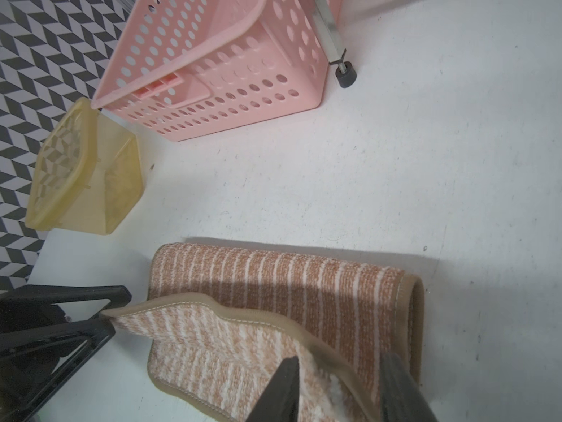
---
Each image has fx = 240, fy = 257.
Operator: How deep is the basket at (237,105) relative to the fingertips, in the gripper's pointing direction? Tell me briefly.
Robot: Looks like 171 mm.
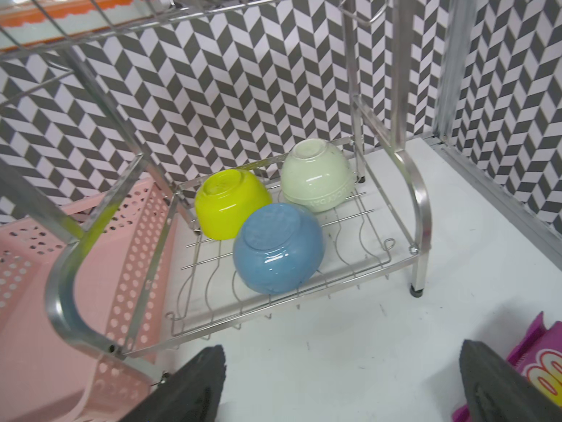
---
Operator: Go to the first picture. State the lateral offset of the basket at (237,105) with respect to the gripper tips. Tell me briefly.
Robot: Should be 67 mm to the left.
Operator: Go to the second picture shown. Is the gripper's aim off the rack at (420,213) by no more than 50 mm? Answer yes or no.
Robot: no
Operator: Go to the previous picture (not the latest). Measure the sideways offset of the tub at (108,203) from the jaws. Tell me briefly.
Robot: It's 264 mm to the left.
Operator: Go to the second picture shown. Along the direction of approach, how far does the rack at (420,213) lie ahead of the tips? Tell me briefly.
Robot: The rack at (420,213) is 133 mm ahead.
